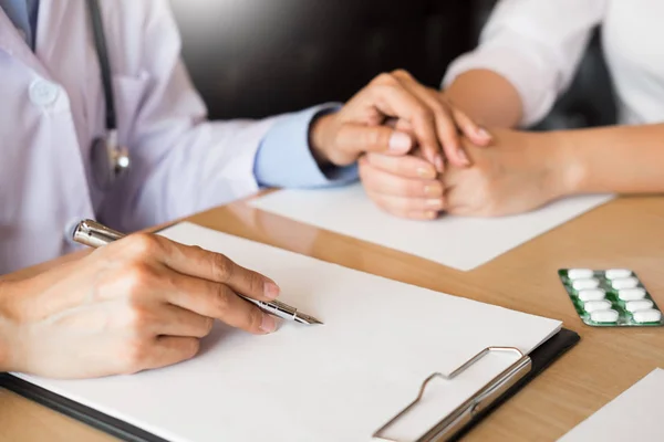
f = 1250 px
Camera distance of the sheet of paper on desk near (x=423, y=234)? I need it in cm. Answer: About 83.4 cm.
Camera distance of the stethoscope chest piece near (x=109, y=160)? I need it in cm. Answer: About 95.0 cm.
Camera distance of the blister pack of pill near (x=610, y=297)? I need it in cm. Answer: About 73.0 cm.
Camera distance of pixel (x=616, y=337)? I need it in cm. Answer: About 69.7 cm.
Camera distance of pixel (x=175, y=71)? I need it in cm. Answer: About 104.9 cm.
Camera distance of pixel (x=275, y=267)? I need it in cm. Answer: About 77.3 cm.
